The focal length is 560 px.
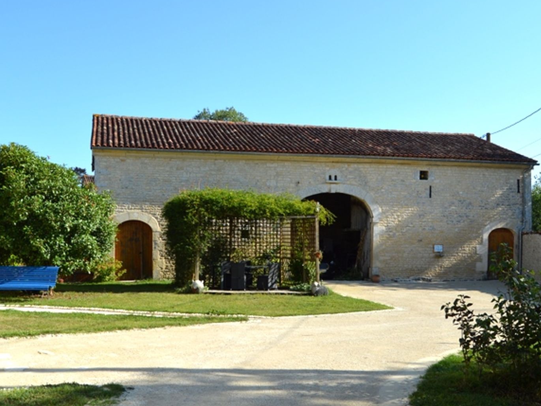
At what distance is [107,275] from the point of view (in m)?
16.7

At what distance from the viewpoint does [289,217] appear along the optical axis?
48.0 ft

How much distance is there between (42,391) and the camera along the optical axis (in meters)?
4.51

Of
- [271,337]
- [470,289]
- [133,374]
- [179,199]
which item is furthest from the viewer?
[470,289]

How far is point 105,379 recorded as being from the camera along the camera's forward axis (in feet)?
17.0

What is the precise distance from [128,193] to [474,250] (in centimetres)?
1248

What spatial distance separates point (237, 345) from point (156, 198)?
38.1 feet

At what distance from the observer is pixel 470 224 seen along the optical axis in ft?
68.1

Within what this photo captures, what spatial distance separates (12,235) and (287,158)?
10066mm

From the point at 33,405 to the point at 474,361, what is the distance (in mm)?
4389

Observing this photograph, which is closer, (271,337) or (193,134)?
(271,337)

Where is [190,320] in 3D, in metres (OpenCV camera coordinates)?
(-1.31, 1.92, 9.04)

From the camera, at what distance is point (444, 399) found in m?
4.68

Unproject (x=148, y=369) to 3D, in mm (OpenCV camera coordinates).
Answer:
(-1247, 1711, 5631)

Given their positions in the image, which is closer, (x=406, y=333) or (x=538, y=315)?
(x=538, y=315)

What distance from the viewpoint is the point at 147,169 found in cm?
1812

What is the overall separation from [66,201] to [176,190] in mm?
6273

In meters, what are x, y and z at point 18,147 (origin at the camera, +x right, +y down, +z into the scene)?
(-5.66, -1.24, 12.28)

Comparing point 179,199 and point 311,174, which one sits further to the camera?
point 311,174

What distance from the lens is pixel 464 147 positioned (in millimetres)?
21976

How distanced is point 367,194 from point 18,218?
12228mm

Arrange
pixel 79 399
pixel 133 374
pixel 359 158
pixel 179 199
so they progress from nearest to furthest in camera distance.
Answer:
pixel 79 399 < pixel 133 374 < pixel 179 199 < pixel 359 158

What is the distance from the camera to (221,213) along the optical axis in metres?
14.1
